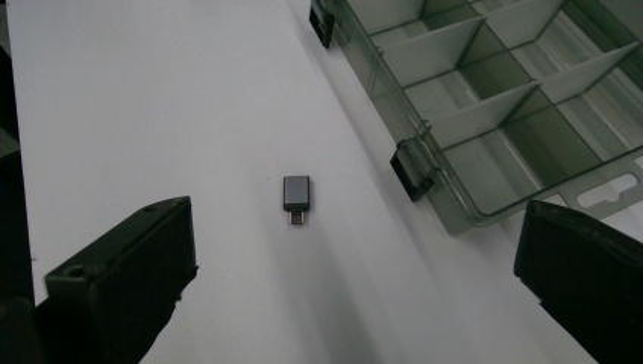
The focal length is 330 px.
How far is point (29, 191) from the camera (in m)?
0.190
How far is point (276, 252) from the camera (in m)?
0.174
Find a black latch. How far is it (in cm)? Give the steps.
Pixel: (414, 170)
Endpoints: (400, 141), (425, 192)
Apparent span = √((425 - 400)² + (192 - 141)²) = 57 px
Real span ≈ 2.8 cm
Depth = focal length × real span / apparent span = 330 × 2.8 / 57 = 16.2 cm
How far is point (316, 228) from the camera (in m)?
0.178
